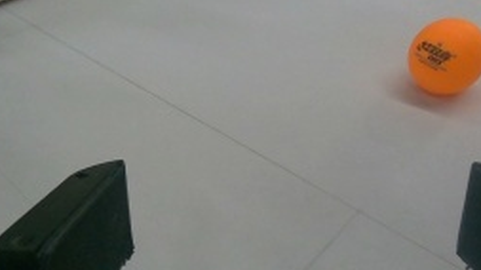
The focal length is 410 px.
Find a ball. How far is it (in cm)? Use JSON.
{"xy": [447, 56], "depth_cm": 20.8}
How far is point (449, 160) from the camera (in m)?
0.20
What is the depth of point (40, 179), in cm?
20.5
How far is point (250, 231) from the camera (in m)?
0.17
